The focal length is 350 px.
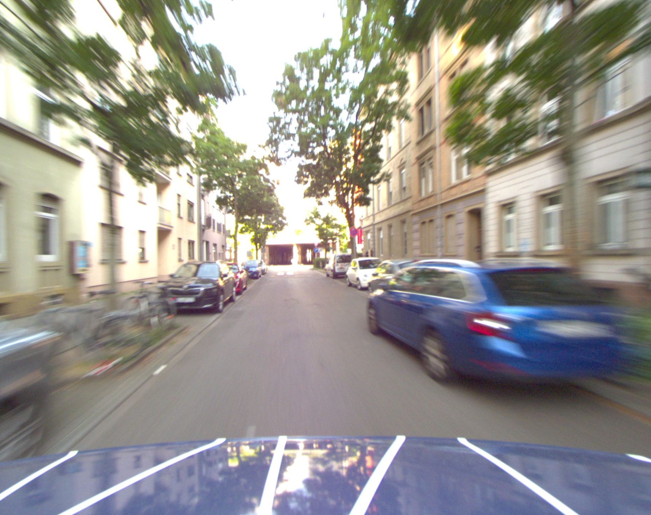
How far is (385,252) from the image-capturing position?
97.0 feet

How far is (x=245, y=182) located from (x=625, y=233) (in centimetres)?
1629

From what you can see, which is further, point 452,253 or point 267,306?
point 452,253

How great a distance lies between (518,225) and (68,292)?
15.1 metres

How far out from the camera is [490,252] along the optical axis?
15117 mm

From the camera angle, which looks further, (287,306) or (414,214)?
(414,214)

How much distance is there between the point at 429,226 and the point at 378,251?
1106cm

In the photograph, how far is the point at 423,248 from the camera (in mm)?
22150

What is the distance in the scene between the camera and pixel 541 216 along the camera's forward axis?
1240 centimetres

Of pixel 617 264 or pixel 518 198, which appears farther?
pixel 518 198

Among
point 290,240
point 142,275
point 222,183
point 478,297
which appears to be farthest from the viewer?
point 290,240

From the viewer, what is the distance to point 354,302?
13453 mm

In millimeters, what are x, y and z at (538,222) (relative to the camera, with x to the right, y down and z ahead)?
(6834, -1116, 12430)

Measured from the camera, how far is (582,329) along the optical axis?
3.49 meters

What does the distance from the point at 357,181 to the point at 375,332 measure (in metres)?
13.4

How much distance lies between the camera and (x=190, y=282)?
992cm

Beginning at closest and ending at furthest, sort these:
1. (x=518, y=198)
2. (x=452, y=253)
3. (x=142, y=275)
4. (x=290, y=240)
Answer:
(x=518, y=198)
(x=142, y=275)
(x=452, y=253)
(x=290, y=240)

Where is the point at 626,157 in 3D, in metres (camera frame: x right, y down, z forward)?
(7.15, -2.39, 9.46)

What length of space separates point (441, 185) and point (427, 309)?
52.0 feet

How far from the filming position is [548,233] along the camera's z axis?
40.6 ft

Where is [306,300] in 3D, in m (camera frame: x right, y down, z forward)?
(-0.85, 1.72, 13.97)

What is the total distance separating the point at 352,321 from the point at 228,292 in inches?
171

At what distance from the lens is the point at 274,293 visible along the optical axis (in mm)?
16250
